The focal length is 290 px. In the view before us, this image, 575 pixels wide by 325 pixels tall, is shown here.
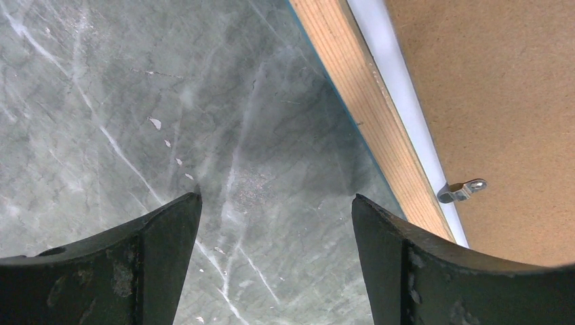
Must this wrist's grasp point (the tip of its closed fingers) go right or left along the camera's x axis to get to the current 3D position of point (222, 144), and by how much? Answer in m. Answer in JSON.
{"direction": "left", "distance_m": 0.024}

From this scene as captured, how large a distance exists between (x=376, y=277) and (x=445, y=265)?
0.163 ft

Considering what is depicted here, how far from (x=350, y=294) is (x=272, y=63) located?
16.1 centimetres

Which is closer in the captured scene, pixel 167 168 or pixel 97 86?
pixel 97 86

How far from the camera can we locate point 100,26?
0.363 ft

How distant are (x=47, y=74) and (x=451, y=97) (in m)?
0.17

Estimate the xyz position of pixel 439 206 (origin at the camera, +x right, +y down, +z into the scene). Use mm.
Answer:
(76, 21, 145)

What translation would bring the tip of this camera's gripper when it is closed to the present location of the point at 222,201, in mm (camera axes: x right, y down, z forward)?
(-28, 2, 5)

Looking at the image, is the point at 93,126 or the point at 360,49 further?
the point at 93,126

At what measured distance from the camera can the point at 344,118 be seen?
0.447 feet

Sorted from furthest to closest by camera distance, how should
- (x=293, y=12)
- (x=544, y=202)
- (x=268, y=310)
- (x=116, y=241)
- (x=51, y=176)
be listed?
(x=268, y=310)
(x=544, y=202)
(x=51, y=176)
(x=293, y=12)
(x=116, y=241)

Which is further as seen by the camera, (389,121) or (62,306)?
(389,121)

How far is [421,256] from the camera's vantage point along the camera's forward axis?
7.4 centimetres

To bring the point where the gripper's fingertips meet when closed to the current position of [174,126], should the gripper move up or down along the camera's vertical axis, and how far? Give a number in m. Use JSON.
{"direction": "up", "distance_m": 0.035}

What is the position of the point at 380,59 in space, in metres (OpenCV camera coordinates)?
(0.038, -0.042, 0.118)

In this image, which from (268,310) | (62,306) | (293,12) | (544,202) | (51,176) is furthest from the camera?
(268,310)

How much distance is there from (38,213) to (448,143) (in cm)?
21.1

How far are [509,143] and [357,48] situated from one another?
0.10 m

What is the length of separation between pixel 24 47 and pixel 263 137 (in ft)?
0.33

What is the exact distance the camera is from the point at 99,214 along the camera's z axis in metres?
0.15

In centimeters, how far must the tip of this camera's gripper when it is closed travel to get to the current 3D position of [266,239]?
3.4

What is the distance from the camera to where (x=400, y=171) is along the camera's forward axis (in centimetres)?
12.7

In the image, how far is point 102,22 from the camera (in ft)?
0.36

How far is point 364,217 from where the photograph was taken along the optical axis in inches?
4.95

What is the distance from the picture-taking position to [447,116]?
13.5 centimetres

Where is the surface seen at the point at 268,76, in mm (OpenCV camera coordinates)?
(-8, -38, 125)

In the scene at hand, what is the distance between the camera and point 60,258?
6.7 centimetres
